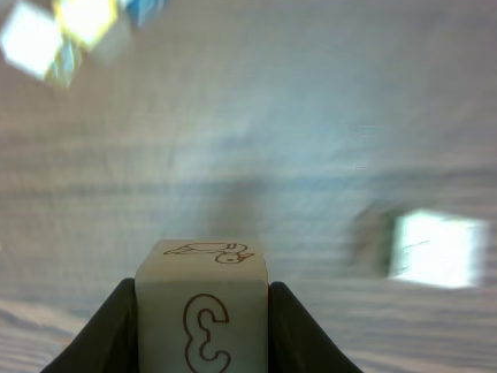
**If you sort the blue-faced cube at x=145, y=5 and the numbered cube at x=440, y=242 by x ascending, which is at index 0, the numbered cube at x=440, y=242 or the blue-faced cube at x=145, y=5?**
the blue-faced cube

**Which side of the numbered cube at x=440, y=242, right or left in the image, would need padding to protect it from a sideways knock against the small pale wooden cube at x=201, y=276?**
left

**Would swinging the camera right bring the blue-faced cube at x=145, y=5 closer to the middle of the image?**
no

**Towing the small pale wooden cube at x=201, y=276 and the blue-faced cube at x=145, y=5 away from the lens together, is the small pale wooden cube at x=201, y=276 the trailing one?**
yes

